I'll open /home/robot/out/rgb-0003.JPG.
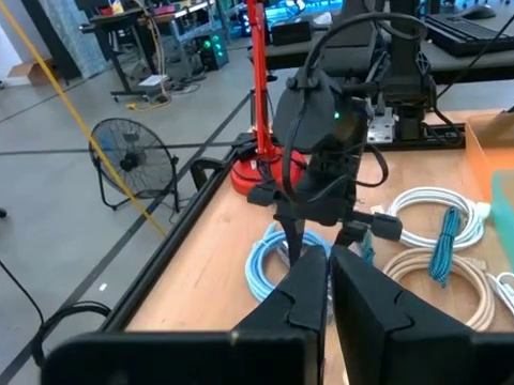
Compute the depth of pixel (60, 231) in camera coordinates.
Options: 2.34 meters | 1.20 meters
2.34 meters
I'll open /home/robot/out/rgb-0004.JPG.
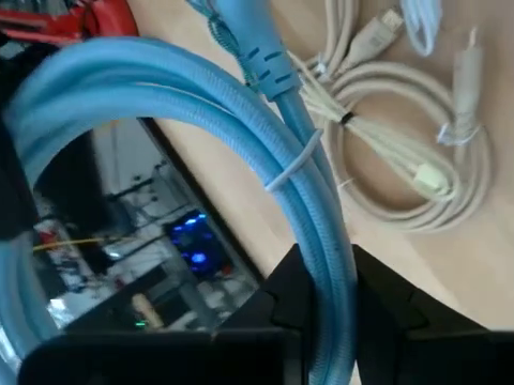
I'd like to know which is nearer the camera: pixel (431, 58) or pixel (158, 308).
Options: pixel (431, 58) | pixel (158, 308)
pixel (431, 58)
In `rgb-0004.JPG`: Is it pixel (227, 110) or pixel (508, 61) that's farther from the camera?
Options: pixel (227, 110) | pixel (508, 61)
pixel (508, 61)
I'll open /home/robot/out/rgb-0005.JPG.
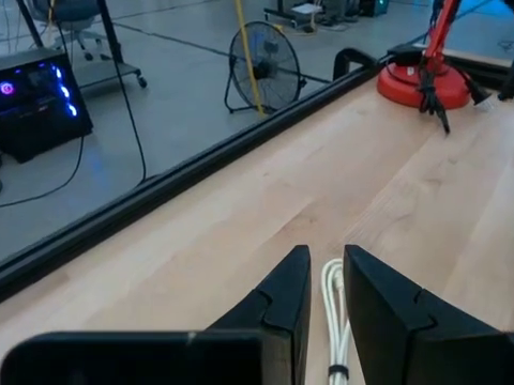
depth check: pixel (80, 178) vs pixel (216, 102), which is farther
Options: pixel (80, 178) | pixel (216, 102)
pixel (216, 102)
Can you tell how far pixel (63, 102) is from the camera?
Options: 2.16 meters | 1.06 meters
2.16 meters
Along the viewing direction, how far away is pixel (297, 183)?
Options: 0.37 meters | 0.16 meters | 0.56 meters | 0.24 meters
0.37 meters
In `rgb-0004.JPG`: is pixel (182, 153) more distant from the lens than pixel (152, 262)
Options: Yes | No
No
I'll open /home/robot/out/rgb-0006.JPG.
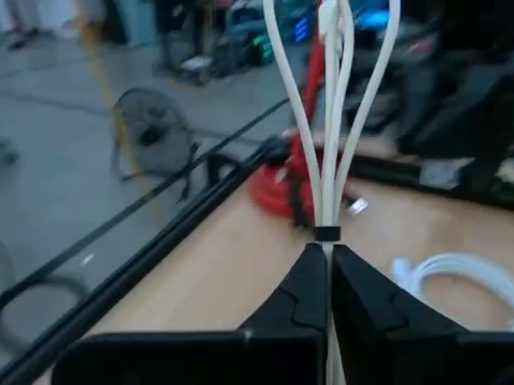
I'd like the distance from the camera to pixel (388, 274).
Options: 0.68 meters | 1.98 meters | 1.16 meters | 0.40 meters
0.40 meters
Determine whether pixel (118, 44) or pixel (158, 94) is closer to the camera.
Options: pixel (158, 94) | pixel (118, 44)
pixel (158, 94)
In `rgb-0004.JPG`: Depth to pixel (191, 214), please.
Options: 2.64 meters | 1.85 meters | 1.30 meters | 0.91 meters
2.64 meters
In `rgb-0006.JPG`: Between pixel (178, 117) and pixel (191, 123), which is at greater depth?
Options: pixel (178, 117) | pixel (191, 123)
pixel (191, 123)
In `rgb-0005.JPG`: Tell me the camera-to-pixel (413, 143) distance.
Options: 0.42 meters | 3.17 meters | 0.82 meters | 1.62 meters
0.42 meters
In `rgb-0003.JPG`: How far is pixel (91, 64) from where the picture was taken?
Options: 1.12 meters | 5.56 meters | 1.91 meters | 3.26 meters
5.56 meters
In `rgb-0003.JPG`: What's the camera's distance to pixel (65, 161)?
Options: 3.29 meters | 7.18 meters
3.29 meters
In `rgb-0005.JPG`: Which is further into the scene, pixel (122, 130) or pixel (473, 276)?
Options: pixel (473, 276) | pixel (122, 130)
pixel (122, 130)
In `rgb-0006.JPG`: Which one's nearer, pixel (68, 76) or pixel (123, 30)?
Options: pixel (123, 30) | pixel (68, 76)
pixel (68, 76)
